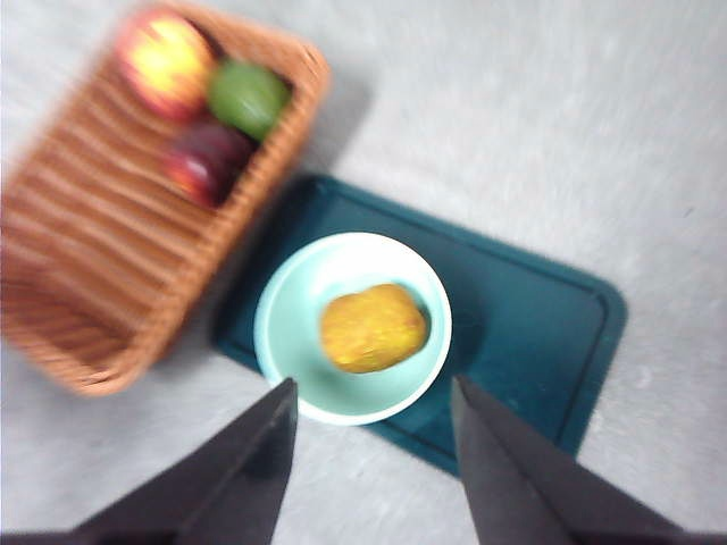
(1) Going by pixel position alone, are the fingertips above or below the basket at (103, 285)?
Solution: In the image, the fingertips are below the basket at (103, 285).
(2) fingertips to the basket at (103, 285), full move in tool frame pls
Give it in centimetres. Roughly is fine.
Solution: Shift 21cm left, 9cm down and 27cm forward.
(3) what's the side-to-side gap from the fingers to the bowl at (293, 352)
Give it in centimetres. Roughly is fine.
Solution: It's 5cm left.
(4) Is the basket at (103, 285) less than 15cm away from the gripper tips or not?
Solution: no
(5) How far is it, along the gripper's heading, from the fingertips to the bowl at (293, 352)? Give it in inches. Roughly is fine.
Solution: 8in from the fingertips.
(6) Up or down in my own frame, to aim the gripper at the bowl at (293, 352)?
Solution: Shift down.
